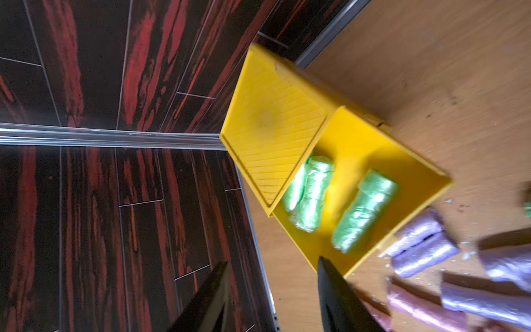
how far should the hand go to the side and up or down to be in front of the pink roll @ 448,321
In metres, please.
right 0.279, down 0.245
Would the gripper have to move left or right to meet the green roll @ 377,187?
right
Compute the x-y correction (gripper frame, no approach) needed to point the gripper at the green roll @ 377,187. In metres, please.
right 0.124, down 0.031
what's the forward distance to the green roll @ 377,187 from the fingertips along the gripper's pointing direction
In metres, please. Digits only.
0.121
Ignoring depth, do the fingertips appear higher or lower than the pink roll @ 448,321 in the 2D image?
higher
